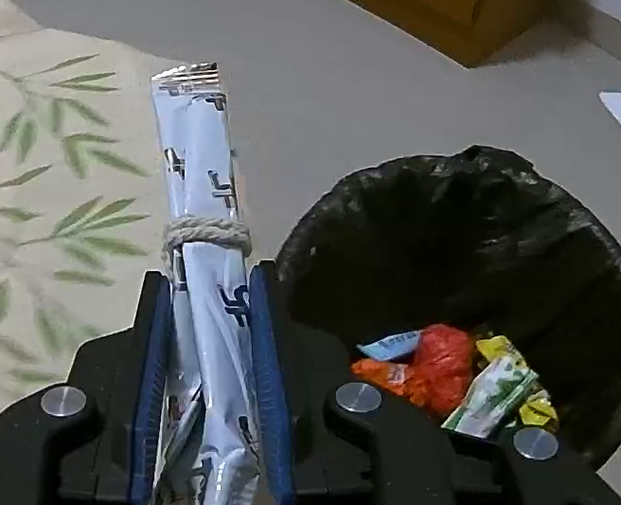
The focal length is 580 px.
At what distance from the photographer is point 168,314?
109 mm

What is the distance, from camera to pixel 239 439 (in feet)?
0.321

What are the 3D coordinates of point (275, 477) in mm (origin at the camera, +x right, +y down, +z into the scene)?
(-4, 32, 77)

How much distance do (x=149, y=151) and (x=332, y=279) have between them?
183 millimetres

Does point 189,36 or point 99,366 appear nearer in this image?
point 99,366

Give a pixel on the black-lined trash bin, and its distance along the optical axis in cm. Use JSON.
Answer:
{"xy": [594, 267], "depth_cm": 37.2}

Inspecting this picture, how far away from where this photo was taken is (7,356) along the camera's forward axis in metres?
0.164

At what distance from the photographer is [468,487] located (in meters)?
0.075

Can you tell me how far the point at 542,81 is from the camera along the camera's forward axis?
1397 millimetres

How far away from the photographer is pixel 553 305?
39.5 cm

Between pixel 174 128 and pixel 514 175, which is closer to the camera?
pixel 174 128

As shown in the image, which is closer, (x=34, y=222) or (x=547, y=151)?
(x=34, y=222)

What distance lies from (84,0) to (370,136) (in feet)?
2.984

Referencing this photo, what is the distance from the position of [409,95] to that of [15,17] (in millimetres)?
1043

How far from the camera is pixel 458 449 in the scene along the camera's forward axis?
0.082 meters

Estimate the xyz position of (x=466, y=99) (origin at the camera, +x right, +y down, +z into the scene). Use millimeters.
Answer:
(375, -343, 1305)

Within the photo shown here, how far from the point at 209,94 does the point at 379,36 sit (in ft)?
4.603

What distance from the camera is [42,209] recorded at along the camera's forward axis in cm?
20.1
